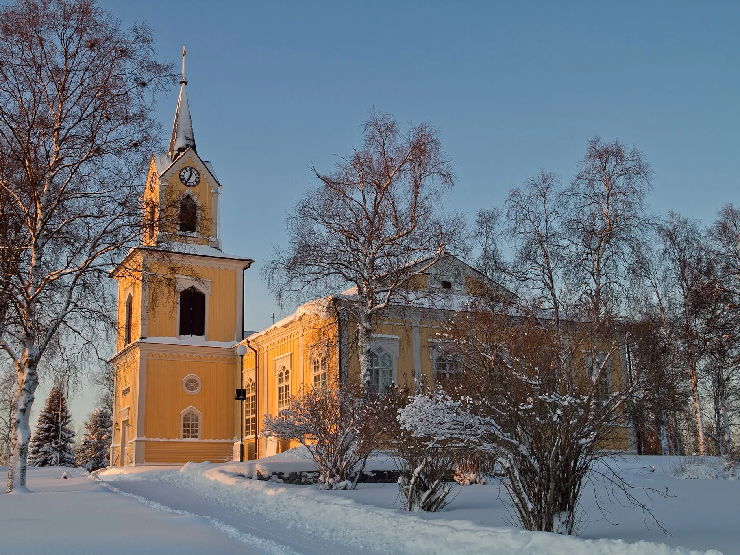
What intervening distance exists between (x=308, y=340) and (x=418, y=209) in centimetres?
711

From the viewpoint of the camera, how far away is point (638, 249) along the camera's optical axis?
19906mm

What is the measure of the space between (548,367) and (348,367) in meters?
13.8

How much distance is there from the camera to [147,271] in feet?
52.2

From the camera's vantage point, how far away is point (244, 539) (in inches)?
354

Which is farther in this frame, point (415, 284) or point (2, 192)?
point (415, 284)

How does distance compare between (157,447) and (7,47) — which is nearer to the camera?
(7,47)

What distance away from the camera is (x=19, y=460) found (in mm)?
14207

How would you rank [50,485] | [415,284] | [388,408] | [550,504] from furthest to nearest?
[415,284] → [50,485] → [388,408] → [550,504]

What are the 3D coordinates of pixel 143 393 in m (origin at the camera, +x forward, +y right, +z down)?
(28.32, -9.13, 4.70)

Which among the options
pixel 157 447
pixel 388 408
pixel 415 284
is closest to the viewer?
pixel 388 408

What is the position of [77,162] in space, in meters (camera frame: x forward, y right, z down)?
(15.13, -6.32, -2.49)

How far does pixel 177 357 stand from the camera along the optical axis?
29516mm

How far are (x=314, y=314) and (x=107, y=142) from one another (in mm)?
9667

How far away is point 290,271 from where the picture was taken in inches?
738

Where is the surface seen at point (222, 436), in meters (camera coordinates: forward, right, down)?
(29.69, -6.22, 6.73)

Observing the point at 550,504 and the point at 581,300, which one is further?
the point at 581,300

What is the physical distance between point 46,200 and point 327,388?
7749mm

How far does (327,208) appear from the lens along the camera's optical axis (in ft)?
63.2

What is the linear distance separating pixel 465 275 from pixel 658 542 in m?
14.3

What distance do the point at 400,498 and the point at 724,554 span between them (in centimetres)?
641

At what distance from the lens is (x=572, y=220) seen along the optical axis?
67.8ft

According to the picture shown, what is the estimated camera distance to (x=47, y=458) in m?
45.3
